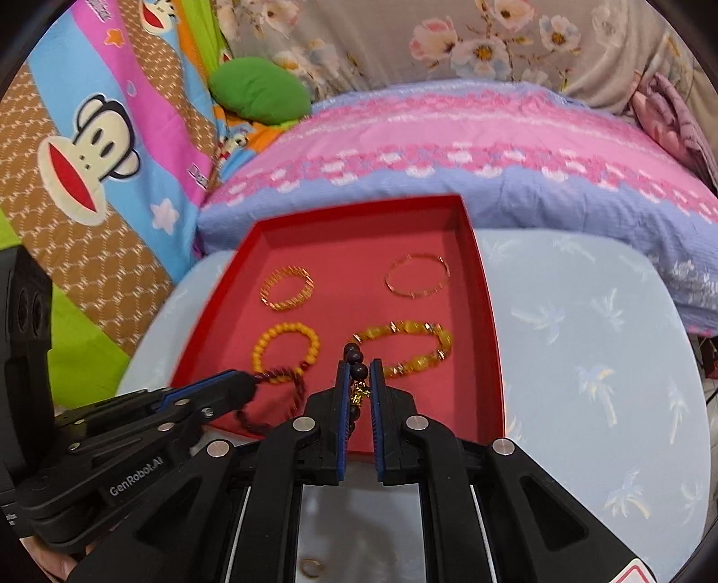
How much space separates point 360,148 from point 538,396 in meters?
0.448

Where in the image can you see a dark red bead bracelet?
(274, 395)

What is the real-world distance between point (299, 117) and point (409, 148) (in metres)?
0.529

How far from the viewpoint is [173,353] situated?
0.898ft

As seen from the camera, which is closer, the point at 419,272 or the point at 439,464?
the point at 439,464

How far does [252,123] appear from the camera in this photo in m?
0.641

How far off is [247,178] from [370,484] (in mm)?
533

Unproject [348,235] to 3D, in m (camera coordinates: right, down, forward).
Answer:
(-0.013, -0.076, 0.314)

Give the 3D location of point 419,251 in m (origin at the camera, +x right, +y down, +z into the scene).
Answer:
(0.062, -0.052, 0.282)

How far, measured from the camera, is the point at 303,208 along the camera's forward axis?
36.1cm

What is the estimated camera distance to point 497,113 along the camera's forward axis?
0.490 meters

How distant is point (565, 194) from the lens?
0.255m

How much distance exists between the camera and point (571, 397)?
0.488ft

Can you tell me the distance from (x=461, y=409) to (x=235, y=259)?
258 millimetres

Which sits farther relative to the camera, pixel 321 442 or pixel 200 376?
pixel 200 376

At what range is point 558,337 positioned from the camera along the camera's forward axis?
18.1cm

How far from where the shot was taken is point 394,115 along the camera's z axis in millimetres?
556

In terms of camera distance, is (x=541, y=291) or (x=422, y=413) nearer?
(x=422, y=413)

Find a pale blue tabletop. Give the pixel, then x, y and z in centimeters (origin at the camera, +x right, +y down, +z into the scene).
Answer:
(584, 359), at (17.5, 4.5, 16.2)
